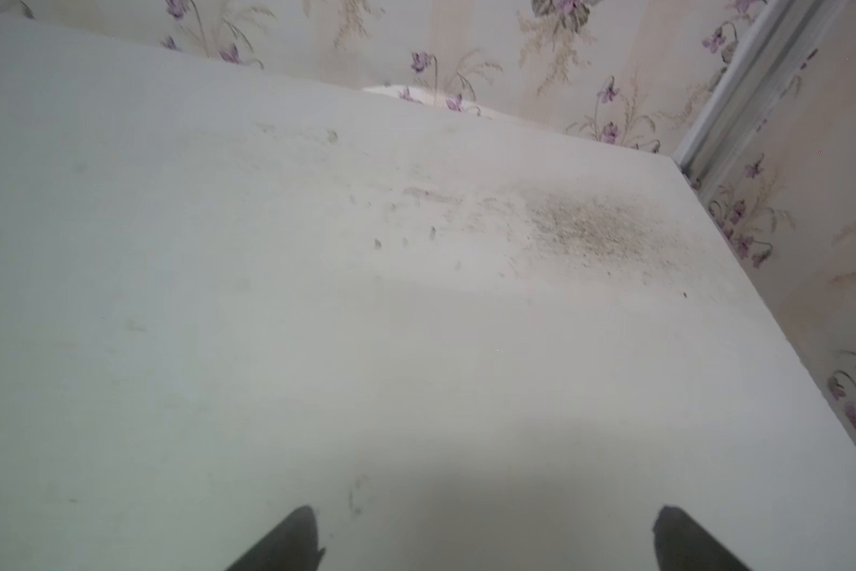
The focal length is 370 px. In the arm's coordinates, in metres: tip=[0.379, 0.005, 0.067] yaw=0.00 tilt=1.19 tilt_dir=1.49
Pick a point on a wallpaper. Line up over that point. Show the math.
Wallpaper: pixel (854, 204)
Spot straight below the gripper: (448, 568)
Error right in the image ~ 0.323 m
Error up in the image ~ 0.239 m
Image right, in the arm's axes = (cos(yaw), sin(yaw)) = (cos(0.00), sin(0.00)) = (1.000, 0.000)
Image up, in the arm's axes = (-sin(yaw), cos(yaw)) = (0.000, 1.000)
Move = error right * image right + error up * image up = 0.323 * (1.000, 0.000) + 0.239 * (0.000, 1.000) = (0.323, 0.239) m
Goal = tip + move = (0.379, 0.005) + (0.323, 0.239) = (0.702, 0.244) m
Distance to move = sqrt(0.323**2 + 0.239**2) = 0.402 m
Lined up before the move (within 0.02 m)? 0.402 >= 0.02, so no
